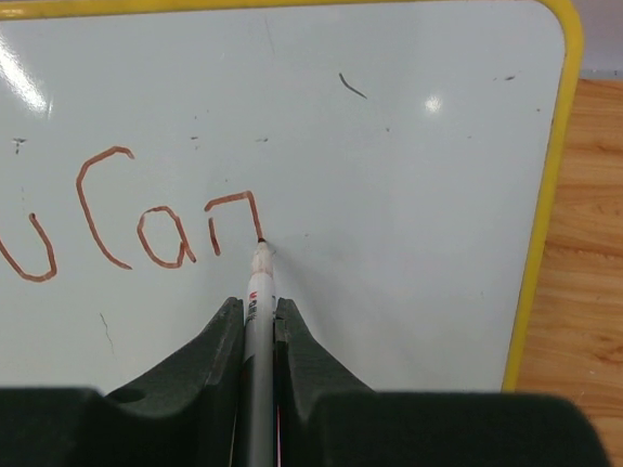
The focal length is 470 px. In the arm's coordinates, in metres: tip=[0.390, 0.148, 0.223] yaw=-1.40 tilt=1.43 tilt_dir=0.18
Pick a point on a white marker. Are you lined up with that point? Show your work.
White marker: at (260, 276)
Going straight down, the gripper lands at: (300, 435)
Gap right in the image ≈ -0.001 m
Gap up in the image ≈ 0.015 m
Image right, in the arm's axes = (cos(yaw), sin(yaw)) = (cos(-1.40), sin(-1.40)) = (0.170, -0.985)
Image up, in the arm's axes = (-sin(yaw), cos(yaw)) = (0.985, 0.170)
Move = gap right × image right + gap up × image up = -0.001 × (0.170, -0.985) + 0.015 × (0.985, 0.170) = (0.015, 0.004) m
Target = tip + move = (0.390, 0.148) + (0.015, 0.004) = (0.405, 0.152) m
Distance to move = √(0.015² + 0.004²) = 0.016 m
Lined up (within 0.02 m)? 0.016 < 0.02, so yes
